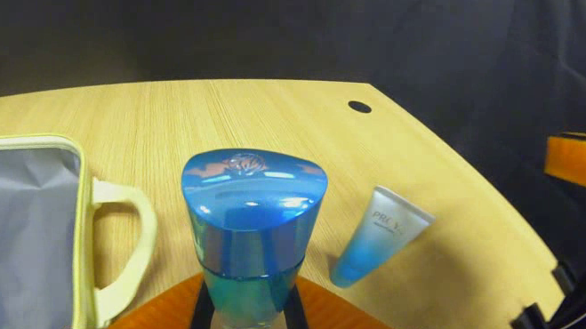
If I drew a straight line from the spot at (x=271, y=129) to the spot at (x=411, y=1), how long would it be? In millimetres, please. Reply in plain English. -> roughly 517 mm
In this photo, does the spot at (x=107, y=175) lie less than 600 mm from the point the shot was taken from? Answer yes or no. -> yes
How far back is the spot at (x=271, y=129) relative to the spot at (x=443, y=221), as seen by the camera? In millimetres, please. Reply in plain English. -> Close to 93 mm.
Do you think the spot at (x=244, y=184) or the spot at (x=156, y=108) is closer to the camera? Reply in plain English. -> Pretty sure it's the spot at (x=244, y=184).
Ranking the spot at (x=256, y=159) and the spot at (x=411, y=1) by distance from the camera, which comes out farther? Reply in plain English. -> I think the spot at (x=411, y=1).
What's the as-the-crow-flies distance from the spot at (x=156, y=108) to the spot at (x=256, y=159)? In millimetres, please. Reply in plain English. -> Somewhere around 411 mm.
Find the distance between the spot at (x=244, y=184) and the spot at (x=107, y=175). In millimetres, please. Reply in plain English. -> Approximately 287 mm.
